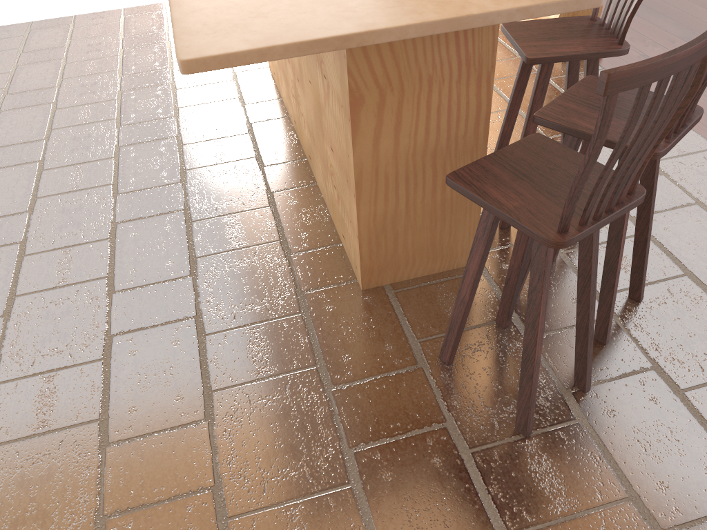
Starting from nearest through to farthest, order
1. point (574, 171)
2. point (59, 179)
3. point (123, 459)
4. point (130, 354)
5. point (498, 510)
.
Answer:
point (574, 171) → point (498, 510) → point (123, 459) → point (130, 354) → point (59, 179)

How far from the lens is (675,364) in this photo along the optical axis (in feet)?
7.50

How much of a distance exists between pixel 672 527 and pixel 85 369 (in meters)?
2.14

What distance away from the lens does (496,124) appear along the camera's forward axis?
3.71 metres

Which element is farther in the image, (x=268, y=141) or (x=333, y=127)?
(x=268, y=141)

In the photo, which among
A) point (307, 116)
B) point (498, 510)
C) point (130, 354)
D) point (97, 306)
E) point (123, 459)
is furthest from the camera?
point (307, 116)

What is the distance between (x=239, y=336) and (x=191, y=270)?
1.68 ft

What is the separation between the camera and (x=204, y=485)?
6.65 ft

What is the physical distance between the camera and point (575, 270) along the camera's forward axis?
270 cm

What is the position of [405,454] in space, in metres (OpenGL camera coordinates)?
(0.18, -0.64, -2.07)

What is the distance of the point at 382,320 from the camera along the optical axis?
2.54 meters

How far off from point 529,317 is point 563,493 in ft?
1.91

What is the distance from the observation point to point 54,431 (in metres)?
2.22

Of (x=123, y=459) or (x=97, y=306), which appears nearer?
(x=123, y=459)

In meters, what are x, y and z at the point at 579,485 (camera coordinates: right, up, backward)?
(0.72, -0.70, -1.95)

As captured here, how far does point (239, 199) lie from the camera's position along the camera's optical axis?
3.26 m

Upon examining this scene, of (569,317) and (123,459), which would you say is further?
(569,317)

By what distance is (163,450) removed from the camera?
2.13 metres

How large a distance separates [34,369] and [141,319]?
0.45m

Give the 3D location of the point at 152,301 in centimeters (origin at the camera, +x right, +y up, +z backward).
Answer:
(-89, -16, -271)

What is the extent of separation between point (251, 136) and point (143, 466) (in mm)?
2242

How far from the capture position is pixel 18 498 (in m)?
2.03

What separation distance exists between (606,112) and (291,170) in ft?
7.79
